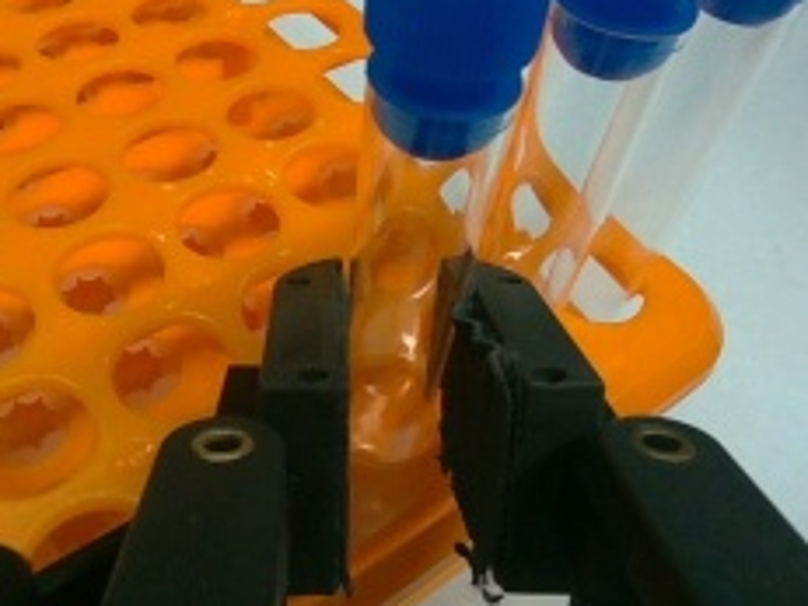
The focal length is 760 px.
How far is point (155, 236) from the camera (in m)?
0.133
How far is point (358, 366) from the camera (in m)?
0.089
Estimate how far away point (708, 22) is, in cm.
8.8
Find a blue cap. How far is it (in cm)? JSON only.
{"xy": [442, 68], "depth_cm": 5.5}
